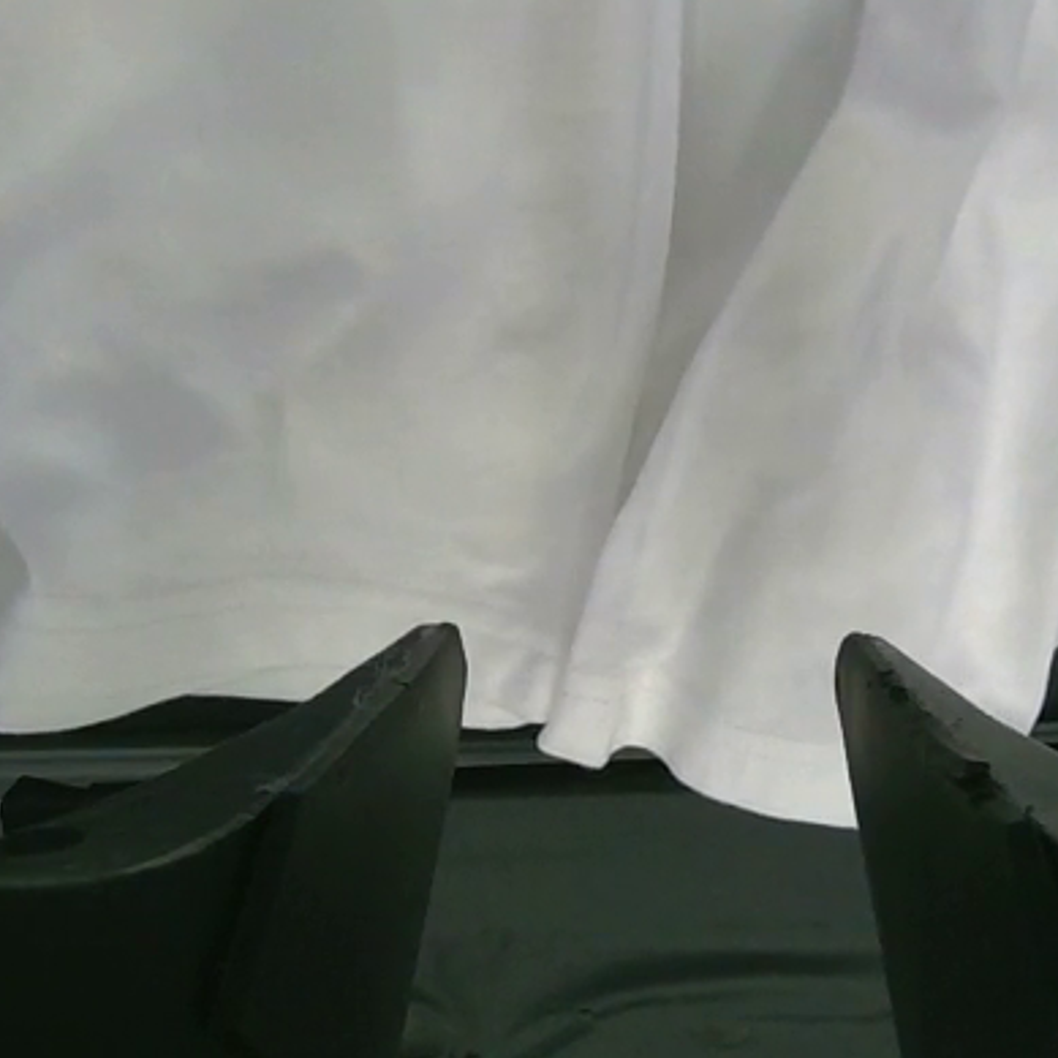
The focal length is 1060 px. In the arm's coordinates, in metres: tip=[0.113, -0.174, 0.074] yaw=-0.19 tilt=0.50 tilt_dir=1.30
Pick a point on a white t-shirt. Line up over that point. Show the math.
White t-shirt: pixel (667, 281)
Where the gripper would land: (638, 508)
Gap right in the image ≈ 0.005 m
Gap up in the image ≈ 0.044 m
Image right, in the arm's axes = (cos(yaw), sin(yaw)) = (cos(-0.19), sin(-0.19)) = (0.982, -0.189)
Image up, in the arm's axes = (-sin(yaw), cos(yaw)) = (0.189, 0.982)
Move = gap right × image right + gap up × image up = 0.005 × (0.982, -0.189) + 0.044 × (0.189, 0.982) = (0.013, 0.042) m
Goal = tip + move = (0.113, -0.174) + (0.013, 0.042) = (0.126, -0.132) m
Length of the move = √(0.013² + 0.042²) = 0.044 m
Lined up before the move (within 0.02 m)? 0.044 ≥ 0.02, so no
